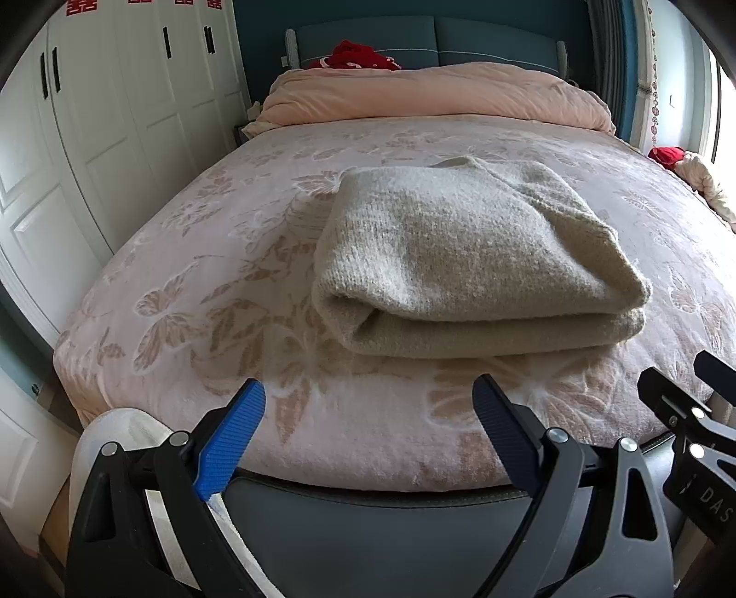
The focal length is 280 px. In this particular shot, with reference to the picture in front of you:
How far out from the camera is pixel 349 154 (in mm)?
520

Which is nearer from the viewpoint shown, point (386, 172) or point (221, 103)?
point (386, 172)

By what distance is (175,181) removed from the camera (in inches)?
44.70

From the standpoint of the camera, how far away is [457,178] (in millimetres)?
240

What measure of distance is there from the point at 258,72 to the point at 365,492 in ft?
8.169

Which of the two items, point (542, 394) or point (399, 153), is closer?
point (542, 394)

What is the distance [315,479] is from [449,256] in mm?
165

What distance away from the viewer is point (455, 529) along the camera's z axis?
12.7 cm

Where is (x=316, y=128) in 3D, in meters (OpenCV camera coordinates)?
(-0.165, -0.565, 0.791)

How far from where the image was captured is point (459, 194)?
0.212 meters

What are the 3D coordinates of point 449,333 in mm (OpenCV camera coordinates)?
(54, 21, 179)

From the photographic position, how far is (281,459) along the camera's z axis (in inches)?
6.01

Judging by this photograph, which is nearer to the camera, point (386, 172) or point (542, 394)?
point (542, 394)

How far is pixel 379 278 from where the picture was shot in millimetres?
160

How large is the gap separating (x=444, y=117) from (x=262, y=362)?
969mm

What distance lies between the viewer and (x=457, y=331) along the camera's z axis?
179 millimetres

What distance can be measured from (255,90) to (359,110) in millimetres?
1502

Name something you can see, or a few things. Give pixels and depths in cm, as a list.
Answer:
- folded sweater [474,262]: 16.6 cm
- bed [184,285]: 26.4 cm
